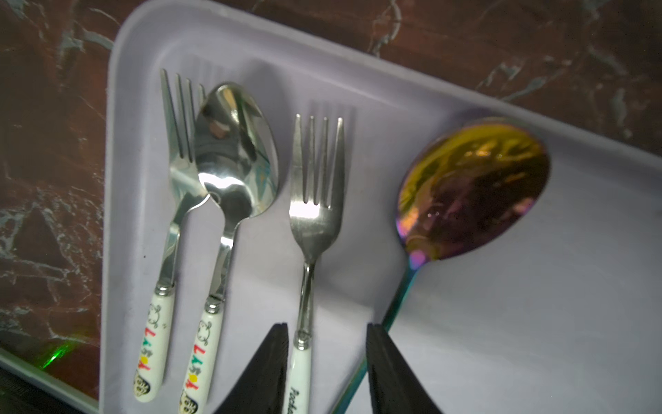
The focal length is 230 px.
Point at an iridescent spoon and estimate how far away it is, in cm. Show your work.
Pixel: (472, 190)
Endpoints: (408, 171), (473, 249)
Size in the image = √((473 − 408)² + (249 − 171)²) = 102 px
True size ≈ 3.5 cm
Depth = focal length × true size / size in the image = 230 × 3.5 / 102 = 7.9 cm
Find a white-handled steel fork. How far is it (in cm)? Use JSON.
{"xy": [315, 215], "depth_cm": 10.3}
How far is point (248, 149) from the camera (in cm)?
8.3
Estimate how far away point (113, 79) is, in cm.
9.3
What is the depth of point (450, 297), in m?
0.101
